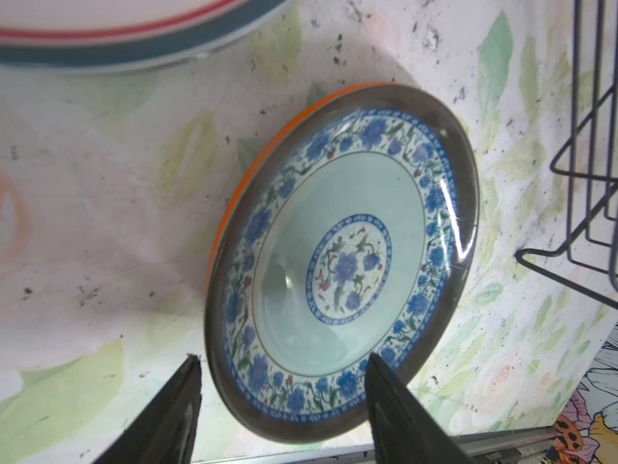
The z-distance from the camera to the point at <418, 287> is 163 millimetres.
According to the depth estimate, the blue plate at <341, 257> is 125 millimetres from the camera.
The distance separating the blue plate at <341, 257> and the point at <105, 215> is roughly 97 millimetres.
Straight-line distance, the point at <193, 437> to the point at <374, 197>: 111 millimetres.
